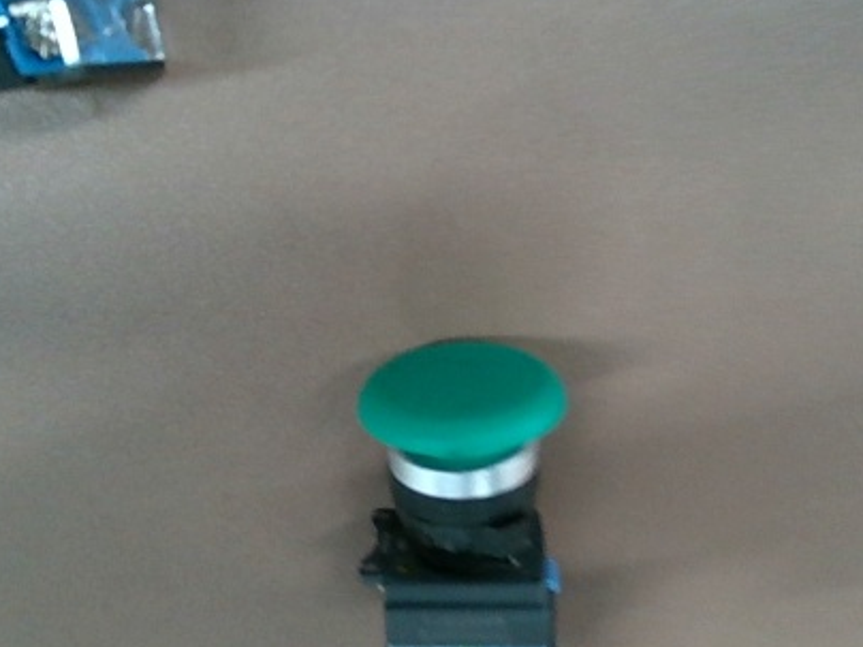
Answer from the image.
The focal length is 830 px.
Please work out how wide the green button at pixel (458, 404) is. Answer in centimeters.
3.8 cm
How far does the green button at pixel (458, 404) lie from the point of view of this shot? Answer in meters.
0.150 m
